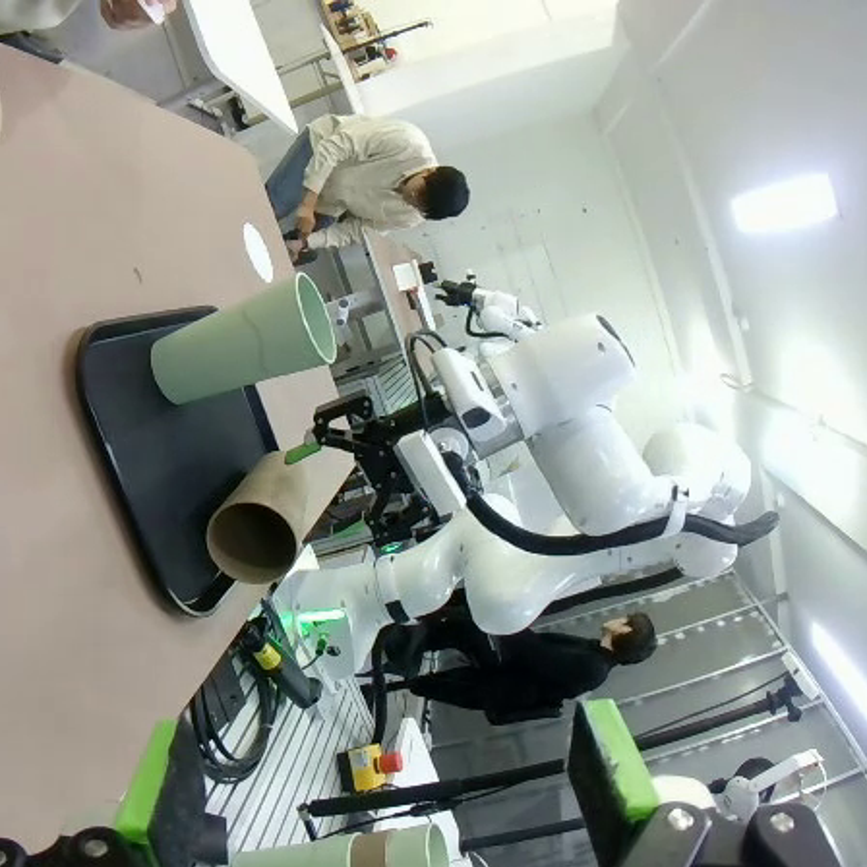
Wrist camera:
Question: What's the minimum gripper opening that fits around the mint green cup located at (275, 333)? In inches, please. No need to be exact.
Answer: 3

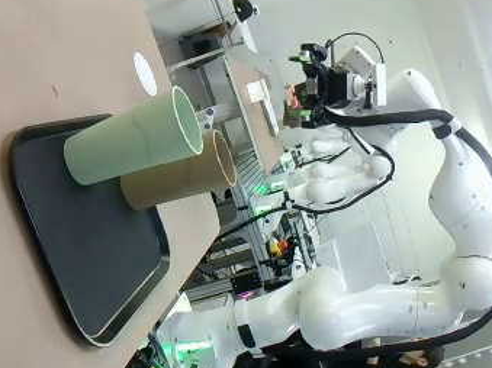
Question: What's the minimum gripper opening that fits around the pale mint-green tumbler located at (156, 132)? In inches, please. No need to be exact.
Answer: 3

